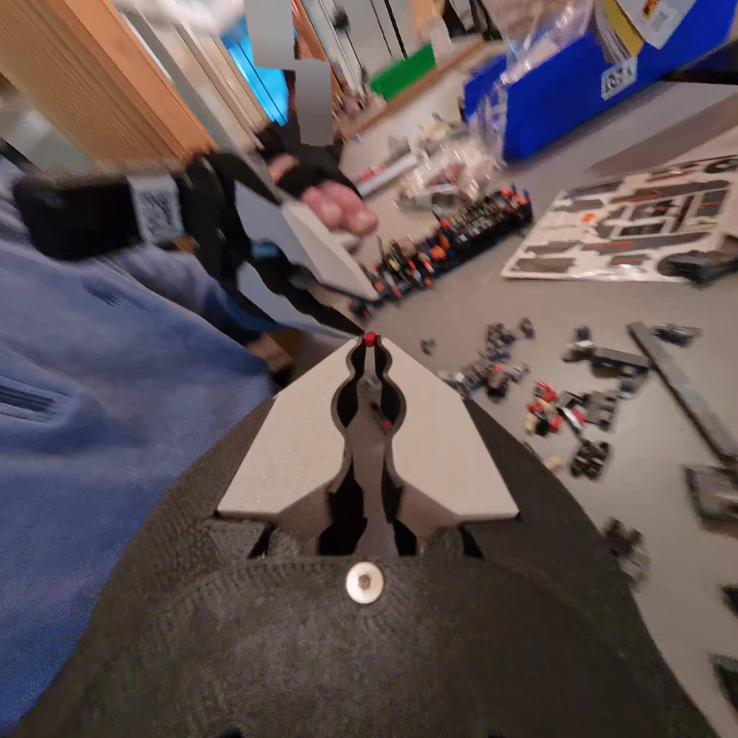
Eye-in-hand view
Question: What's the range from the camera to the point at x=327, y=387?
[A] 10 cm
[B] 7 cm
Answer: A

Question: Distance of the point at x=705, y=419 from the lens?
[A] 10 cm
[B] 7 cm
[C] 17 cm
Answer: C

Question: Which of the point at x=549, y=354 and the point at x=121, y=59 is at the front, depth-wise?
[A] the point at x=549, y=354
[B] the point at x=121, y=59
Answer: A

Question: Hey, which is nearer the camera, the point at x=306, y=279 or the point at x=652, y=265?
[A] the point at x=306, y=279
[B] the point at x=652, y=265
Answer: A

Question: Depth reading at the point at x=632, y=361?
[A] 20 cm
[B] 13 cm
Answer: A

